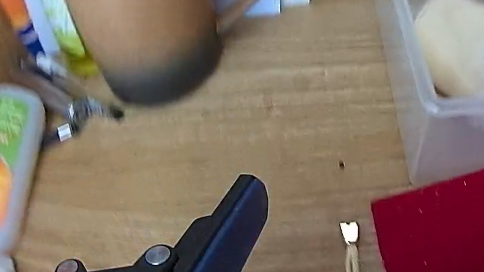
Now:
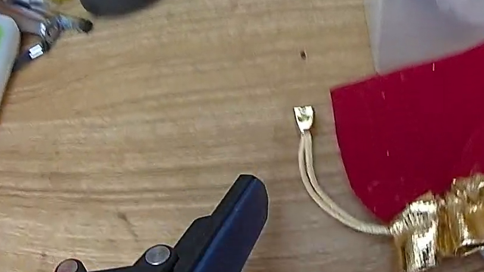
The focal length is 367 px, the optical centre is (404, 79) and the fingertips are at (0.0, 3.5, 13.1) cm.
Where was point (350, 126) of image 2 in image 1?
[391, 238]
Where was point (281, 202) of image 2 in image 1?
out of view
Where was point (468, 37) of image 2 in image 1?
out of view
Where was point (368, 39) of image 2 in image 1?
[401, 150]
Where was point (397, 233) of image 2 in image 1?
out of view
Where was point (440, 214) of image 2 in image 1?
out of view
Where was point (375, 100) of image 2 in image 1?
[413, 214]
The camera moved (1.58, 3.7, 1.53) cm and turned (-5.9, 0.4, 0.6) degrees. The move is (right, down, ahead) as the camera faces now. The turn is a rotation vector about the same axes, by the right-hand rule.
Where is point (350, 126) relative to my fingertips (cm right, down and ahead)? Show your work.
In image 1: (391, 238)
Lens distortion: too large to triangulate
Estimated depth ≈ 14.9 cm
Right of the camera = (x - centre x) · depth / focal length = (350 - 404) · 14.9 / 367 = -2.2 cm
Down from the camera = (y - centre y) · depth / focal length = (126 - 79) · 14.9 / 367 = 1.9 cm
From the fingertips = (right, down, depth) - fingertips = (-2.2, 1.9, 14.9) - (0.0, 3.5, 13.1) = (-2.2, -1.6, 1.8) cm
Between the fingers? no
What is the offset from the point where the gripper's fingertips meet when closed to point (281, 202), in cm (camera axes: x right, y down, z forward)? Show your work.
In image 1: out of view, so can't triangulate
Estimated depth ≈ 12.9 cm
Right of the camera ≈ -4.7 cm
Down from the camera ≈ 4.7 cm
From the fingertips = (right, down, depth) - fingertips = (-4.7, 4.7, 12.9) - (0.0, 3.5, 13.1) = (-4.7, 1.2, -0.2) cm
Between the fingers? maybe
